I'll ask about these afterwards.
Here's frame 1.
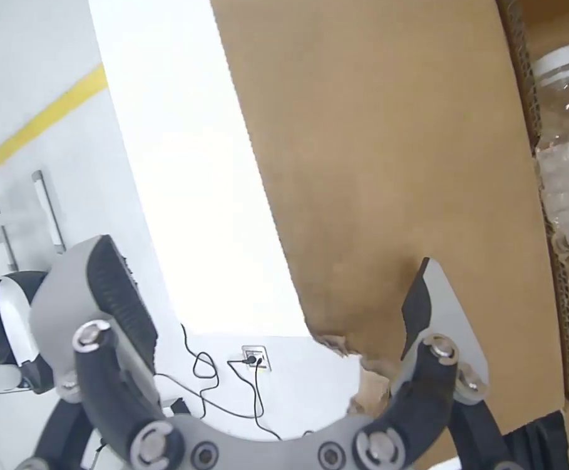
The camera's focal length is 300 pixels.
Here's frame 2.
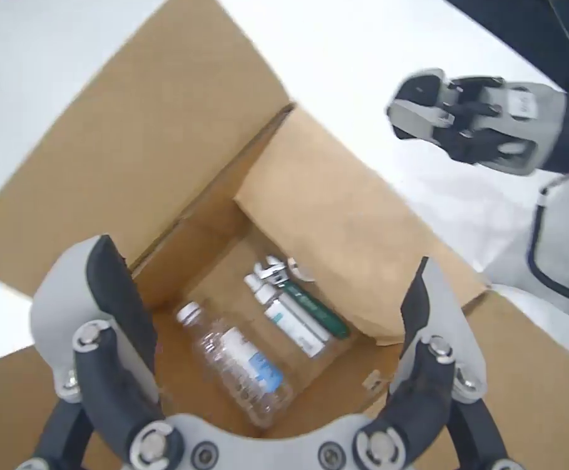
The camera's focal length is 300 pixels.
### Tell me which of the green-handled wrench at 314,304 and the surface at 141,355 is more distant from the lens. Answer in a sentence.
The green-handled wrench at 314,304 is farther.

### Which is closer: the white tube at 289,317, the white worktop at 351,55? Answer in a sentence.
The white tube is the nearer one.

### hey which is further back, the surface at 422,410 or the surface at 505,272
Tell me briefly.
The surface at 505,272, by depth.

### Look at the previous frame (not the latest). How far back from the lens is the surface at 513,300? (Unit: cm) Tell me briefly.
Close to 14.6 centimetres.

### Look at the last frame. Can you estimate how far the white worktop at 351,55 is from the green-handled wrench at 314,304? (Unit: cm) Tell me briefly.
Around 36.8 centimetres.

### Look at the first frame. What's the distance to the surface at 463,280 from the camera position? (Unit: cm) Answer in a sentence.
It's about 13.9 centimetres away.

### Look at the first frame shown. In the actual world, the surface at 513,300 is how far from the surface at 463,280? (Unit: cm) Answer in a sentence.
I get 3.2 centimetres.

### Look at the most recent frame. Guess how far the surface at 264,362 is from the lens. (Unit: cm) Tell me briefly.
Around 37.5 centimetres.

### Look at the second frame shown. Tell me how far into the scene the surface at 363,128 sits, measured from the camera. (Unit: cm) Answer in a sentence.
The camera is 44.0 centimetres from the surface at 363,128.

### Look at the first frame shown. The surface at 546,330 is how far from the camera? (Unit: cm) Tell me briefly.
Looks like 15.2 centimetres.

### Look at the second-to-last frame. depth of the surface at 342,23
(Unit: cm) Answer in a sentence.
It's about 12.4 centimetres away.

